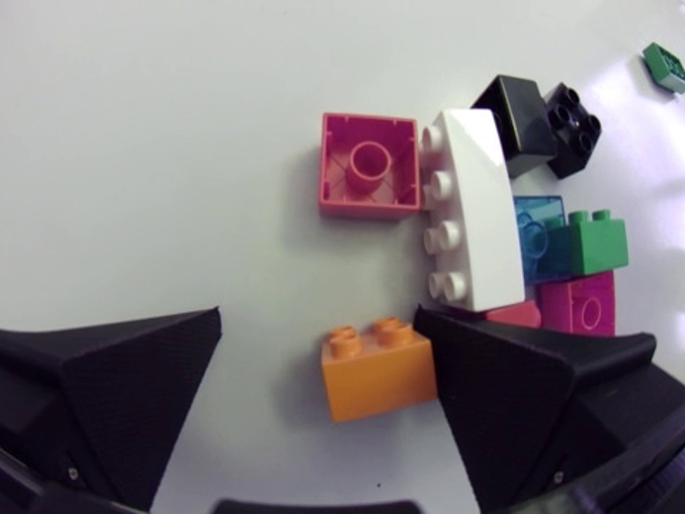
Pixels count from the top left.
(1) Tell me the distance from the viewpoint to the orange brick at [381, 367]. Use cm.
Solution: 8.7cm.
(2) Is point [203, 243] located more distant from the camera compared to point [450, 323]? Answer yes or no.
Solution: Yes.
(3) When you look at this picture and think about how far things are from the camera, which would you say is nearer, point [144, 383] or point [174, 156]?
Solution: Point [144, 383].
